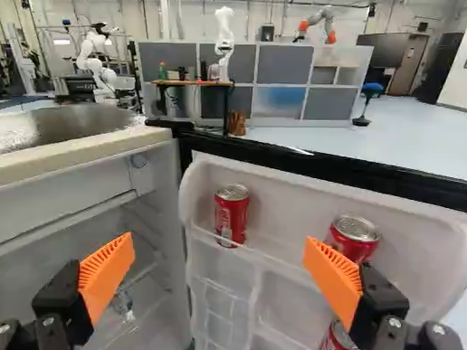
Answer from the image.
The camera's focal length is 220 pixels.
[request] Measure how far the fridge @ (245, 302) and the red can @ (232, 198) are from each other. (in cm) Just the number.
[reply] 22.5
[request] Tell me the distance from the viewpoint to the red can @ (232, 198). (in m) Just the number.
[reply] 0.337
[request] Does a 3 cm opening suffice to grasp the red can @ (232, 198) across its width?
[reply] Nope.
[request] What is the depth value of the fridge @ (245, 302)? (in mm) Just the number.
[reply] 421
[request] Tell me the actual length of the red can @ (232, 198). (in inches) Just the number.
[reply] 3.6
